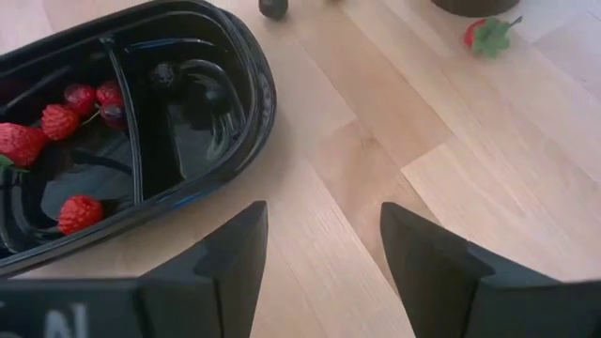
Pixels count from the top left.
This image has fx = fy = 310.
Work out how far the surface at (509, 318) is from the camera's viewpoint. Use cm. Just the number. 4.9
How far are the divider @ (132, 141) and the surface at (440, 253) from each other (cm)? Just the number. 18.9
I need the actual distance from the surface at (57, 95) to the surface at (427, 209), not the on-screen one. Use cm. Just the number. 28.6
